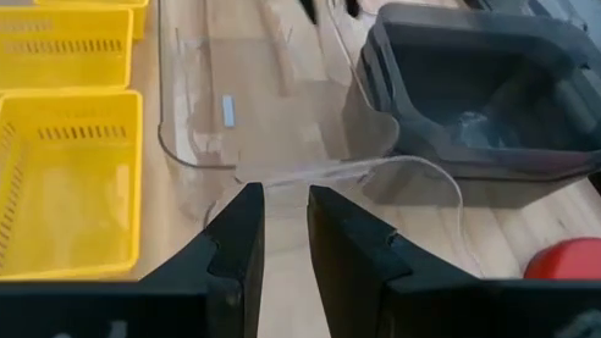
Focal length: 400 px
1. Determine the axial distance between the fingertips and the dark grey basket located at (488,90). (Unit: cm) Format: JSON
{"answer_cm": 31.8}
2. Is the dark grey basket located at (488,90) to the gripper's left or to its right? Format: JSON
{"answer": "right"}
